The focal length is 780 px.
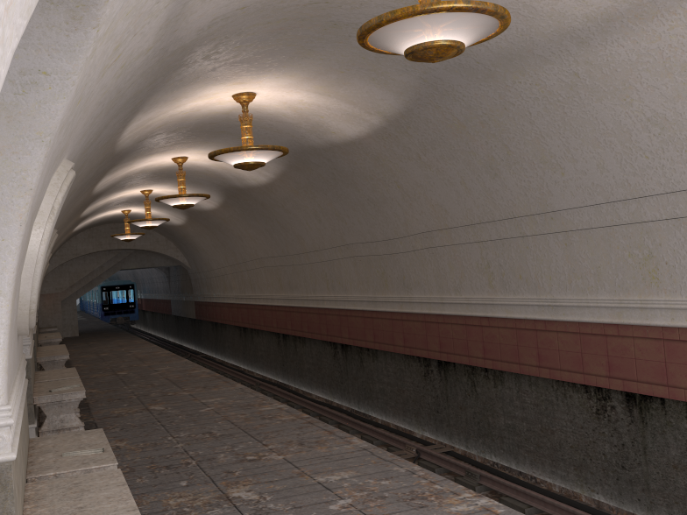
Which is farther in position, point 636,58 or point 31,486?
point 636,58

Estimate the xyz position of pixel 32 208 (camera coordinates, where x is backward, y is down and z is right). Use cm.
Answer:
(-391, -25, -158)

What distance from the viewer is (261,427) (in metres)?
8.92

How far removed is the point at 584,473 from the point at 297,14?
5.80 m

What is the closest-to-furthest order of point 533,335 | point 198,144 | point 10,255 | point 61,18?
point 61,18 → point 10,255 → point 533,335 → point 198,144

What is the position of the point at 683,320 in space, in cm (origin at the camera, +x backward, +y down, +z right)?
(-707, 57, 305)

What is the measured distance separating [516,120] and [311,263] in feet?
28.0

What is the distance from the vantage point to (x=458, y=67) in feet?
25.2

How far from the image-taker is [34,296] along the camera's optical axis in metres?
4.83

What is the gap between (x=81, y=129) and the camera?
204 inches

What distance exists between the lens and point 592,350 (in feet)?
27.2

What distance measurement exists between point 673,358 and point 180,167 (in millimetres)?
9479

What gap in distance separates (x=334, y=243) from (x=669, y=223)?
26.7 ft

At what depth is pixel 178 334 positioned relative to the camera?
34.0m

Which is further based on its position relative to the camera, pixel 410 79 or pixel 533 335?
pixel 533 335

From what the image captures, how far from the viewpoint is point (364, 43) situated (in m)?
5.17

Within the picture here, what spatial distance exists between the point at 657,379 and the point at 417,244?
4708 mm

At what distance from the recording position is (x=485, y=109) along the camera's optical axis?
26.7 feet

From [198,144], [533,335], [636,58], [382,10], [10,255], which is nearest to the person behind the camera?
[10,255]

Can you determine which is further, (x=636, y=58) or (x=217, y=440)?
(x=217, y=440)

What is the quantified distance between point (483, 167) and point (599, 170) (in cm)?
179

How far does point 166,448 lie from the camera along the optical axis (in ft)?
26.8

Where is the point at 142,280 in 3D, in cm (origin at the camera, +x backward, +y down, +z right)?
(-4298, 129, -1120)
